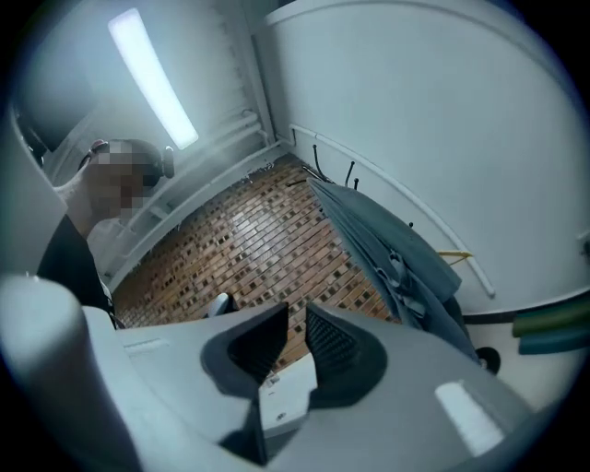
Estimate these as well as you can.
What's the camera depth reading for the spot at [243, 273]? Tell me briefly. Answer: The depth is 96.9 cm.
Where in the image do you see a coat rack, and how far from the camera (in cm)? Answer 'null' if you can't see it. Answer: [393, 208], 84.3 cm
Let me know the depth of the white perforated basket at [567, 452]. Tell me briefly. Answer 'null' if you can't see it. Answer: null
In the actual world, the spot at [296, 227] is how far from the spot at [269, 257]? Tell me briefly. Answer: Roughly 31.1 cm in a straight line.
